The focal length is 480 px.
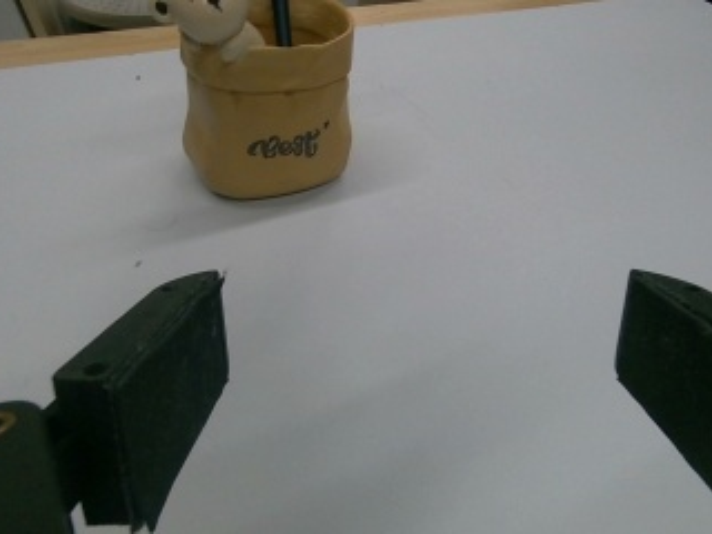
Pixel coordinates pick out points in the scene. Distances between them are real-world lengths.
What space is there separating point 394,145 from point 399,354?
14.7 cm

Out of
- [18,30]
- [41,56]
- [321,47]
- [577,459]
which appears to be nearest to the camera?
[577,459]

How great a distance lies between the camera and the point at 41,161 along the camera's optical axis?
261 mm

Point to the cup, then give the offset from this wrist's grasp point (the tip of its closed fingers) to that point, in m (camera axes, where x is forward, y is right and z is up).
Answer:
[270, 105], offset (0.097, -0.050, 0.077)

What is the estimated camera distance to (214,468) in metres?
0.159

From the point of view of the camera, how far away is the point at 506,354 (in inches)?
7.66

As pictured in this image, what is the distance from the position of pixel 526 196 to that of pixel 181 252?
0.182 metres

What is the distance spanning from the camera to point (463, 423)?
0.569ft

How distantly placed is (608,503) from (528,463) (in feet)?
0.091

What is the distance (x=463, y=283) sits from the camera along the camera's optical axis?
219 mm

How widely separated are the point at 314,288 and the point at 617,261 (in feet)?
0.492

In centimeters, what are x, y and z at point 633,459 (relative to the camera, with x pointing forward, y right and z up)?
(16.7, 9.9, -6.9)

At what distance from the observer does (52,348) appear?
7.31 inches

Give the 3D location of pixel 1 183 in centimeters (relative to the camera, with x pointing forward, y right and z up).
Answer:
(24.7, -17.8, 4.2)

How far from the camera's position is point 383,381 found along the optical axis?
0.184 m

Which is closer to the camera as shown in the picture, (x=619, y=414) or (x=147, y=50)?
(x=619, y=414)

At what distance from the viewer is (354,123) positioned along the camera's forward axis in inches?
12.04

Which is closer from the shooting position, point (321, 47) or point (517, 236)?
point (321, 47)
